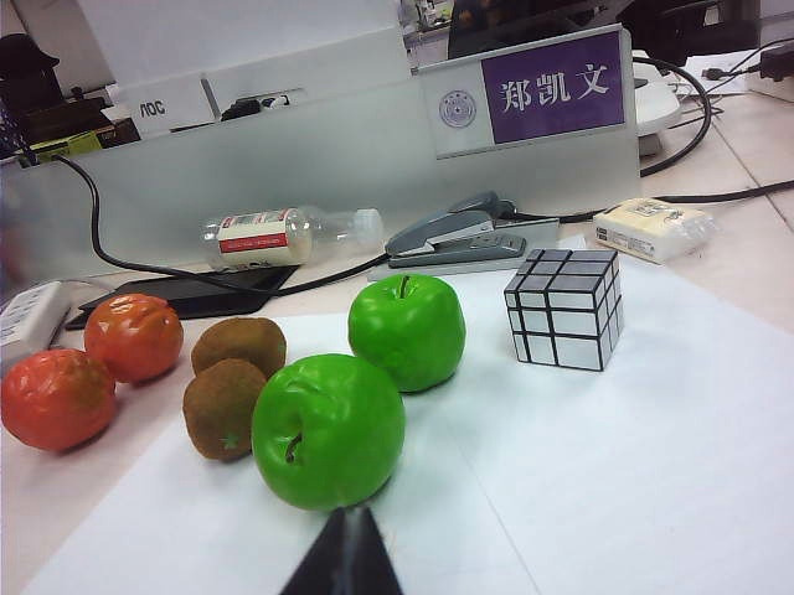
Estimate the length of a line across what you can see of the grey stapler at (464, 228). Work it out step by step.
True size ≈ 16.0 cm
Edge pixels: (396, 234), (556, 220)
Size in pixels = √((556 − 396)² + (234 − 220)²) = 161 px
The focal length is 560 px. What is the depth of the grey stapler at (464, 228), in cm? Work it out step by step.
Depth = focal length × true size / size in pixels = 560 × 16.0 / 161 = 55.7 cm
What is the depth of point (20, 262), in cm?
82.8
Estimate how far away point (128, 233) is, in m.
0.74
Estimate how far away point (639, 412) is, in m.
0.31
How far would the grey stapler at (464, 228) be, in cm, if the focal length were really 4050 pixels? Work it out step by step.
Depth = focal length × true size / size in pixels = 4050 × 16.0 / 161 = 402.5 cm
